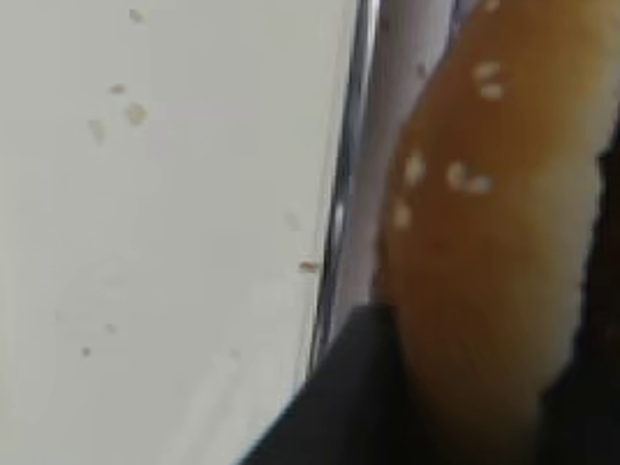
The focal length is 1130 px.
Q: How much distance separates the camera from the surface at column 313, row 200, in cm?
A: 20.9 centimeters.
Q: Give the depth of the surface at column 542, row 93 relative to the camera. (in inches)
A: 4.0 inches.
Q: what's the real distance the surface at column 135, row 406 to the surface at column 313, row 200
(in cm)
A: 6.5 centimeters.
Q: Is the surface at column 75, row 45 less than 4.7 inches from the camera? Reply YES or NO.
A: NO.
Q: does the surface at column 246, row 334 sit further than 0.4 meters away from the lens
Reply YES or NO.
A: NO.
